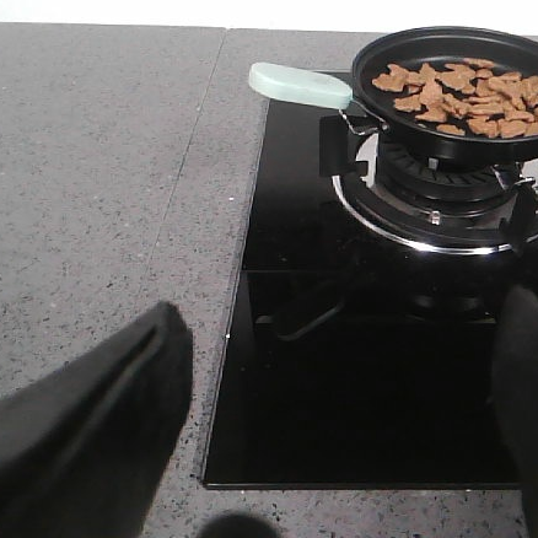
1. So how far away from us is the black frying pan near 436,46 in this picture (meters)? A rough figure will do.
0.48 meters
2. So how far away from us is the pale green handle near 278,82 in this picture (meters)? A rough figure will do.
0.33 meters
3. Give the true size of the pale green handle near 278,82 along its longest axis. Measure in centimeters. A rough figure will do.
6 centimeters
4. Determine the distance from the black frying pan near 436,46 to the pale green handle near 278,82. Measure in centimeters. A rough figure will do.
19 centimeters
